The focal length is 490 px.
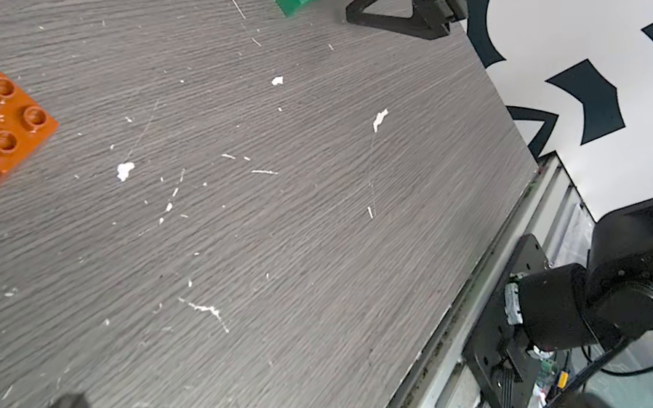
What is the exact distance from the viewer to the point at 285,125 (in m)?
0.342

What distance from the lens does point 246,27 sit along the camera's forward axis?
13.58 inches

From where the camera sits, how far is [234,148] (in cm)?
30.2

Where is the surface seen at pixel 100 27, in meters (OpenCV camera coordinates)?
(-0.126, -0.093, 0.261)

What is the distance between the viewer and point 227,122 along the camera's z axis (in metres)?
0.305

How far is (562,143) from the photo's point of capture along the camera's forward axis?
0.702 m

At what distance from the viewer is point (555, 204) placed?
0.637 metres

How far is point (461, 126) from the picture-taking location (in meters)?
0.538

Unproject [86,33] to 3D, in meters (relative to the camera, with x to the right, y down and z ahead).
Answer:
(-0.130, -0.087, 0.253)

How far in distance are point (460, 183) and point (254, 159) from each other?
0.841 ft

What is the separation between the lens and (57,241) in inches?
8.46

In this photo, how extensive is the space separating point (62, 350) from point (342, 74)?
289 mm

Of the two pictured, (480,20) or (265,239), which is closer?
(265,239)

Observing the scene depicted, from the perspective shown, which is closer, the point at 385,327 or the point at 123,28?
the point at 123,28

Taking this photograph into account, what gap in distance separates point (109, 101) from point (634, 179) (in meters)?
0.678

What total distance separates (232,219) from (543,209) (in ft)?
1.498

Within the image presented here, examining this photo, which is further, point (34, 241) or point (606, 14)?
point (606, 14)

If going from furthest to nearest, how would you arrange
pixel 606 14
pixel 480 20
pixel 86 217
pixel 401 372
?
pixel 480 20
pixel 606 14
pixel 401 372
pixel 86 217

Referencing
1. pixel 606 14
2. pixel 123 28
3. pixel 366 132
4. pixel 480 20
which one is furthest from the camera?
pixel 480 20

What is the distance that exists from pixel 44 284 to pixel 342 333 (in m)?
0.176

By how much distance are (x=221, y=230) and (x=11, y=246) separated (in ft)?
0.340

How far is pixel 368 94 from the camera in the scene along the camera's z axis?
16.92 inches

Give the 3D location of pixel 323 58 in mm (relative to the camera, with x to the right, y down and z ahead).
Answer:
(-2, -116, 400)
